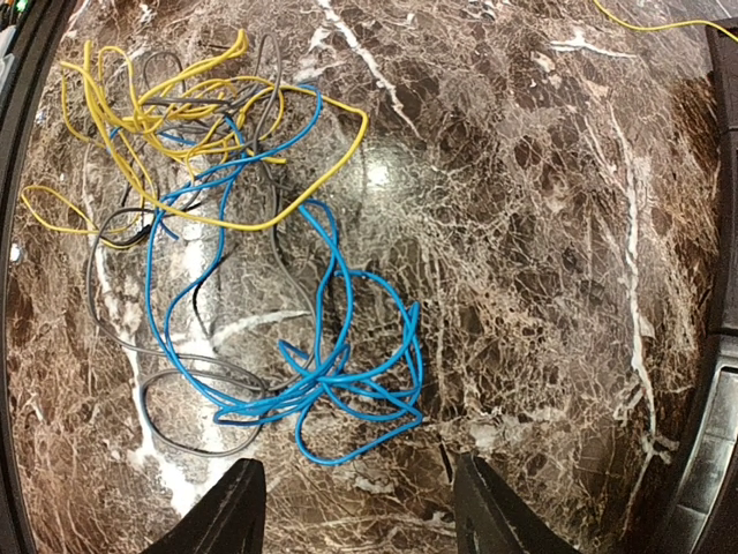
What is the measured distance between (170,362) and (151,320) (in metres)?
0.035

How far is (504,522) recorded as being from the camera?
2.41 inches

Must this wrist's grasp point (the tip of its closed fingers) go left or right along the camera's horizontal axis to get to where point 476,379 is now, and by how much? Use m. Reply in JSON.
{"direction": "right", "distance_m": 0.048}

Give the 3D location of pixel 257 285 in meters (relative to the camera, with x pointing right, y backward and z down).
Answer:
(-0.043, -0.164, 0.003)

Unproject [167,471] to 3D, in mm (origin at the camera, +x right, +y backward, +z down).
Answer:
(-84, -147, 85)

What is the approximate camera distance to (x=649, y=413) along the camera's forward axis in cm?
14.6

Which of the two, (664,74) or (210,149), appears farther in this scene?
(664,74)

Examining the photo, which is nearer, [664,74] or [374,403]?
[374,403]

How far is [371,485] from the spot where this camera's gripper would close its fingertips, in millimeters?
60

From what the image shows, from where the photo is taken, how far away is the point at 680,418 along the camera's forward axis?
0.144m

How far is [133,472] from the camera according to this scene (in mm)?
146

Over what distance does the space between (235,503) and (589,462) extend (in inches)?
5.92

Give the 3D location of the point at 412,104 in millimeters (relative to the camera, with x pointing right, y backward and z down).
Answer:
(27, -182, -86)

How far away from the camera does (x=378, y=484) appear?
0.475 ft

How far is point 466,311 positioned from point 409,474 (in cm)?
7.1

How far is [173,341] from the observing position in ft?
0.523

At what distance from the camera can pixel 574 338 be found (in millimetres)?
155

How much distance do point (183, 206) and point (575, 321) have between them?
0.186 metres

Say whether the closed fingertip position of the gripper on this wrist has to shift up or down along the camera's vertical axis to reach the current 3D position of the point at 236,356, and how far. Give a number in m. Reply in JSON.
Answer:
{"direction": "up", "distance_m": 0.019}

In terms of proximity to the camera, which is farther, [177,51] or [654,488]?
[177,51]

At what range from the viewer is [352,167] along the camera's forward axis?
6.89 inches

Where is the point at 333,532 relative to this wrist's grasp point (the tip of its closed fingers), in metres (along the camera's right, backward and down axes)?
(-0.011, -0.047, 0.053)

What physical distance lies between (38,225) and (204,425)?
0.499 ft

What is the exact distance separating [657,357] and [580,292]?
2.19 inches

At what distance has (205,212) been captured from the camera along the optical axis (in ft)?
0.566
